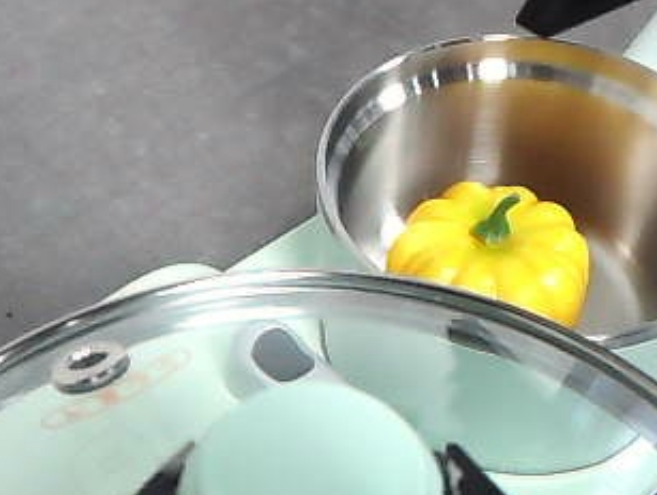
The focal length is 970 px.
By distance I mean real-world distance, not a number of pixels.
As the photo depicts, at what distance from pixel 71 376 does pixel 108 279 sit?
1.121 ft

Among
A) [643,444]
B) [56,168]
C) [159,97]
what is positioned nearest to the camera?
[643,444]

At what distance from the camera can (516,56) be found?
0.40 meters

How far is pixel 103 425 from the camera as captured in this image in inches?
6.42

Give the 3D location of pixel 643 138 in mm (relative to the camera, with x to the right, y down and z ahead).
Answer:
(127, -44, 397)

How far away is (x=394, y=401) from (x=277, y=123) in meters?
0.41

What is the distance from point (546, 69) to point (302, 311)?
259 mm

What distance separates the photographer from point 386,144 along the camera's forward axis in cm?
38.4

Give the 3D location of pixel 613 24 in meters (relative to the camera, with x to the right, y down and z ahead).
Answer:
(0.186, -0.146, 0.642)

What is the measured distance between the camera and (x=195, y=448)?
4.40 inches

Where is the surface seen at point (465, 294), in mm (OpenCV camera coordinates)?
(26, 9, 182)

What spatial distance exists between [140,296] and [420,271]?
217mm

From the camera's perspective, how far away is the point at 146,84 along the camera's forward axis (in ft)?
1.97

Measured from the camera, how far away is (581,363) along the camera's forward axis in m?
0.17

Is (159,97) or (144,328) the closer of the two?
(144,328)

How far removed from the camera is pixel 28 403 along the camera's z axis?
0.16 m

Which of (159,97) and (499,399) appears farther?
(159,97)

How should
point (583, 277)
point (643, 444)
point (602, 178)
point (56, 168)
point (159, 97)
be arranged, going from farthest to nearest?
point (159, 97) → point (56, 168) → point (602, 178) → point (583, 277) → point (643, 444)

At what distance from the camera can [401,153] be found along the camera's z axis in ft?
1.28

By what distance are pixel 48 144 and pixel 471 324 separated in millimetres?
435

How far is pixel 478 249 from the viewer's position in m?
0.38

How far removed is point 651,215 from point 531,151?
5.6 cm

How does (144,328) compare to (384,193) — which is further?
(384,193)
